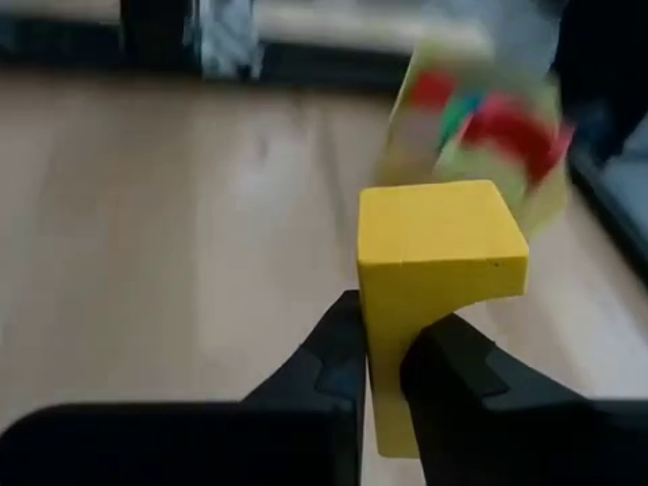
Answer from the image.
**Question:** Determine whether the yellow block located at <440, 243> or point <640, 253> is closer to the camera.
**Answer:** The yellow block located at <440, 243>.

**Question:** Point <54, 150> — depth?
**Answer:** About 293 mm.

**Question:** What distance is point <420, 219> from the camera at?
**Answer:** About 92 mm.

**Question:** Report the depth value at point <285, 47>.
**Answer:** About 400 mm.

